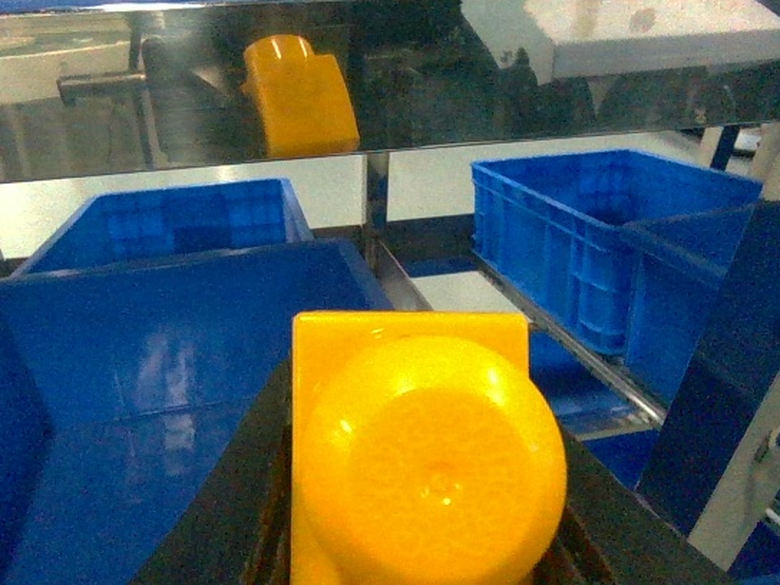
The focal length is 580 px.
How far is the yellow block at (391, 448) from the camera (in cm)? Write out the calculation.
Physical size ≈ 3.0 cm
Opposite edges: (294, 448), (562, 448)
Size in pixels = 562 − 294 = 268 px
Depth = focal length × physical size ÷ size in pixels = 580 × 3.0 ÷ 268 = 6.5 cm
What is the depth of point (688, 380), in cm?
27.6
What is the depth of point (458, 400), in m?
0.064
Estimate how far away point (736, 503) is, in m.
0.275
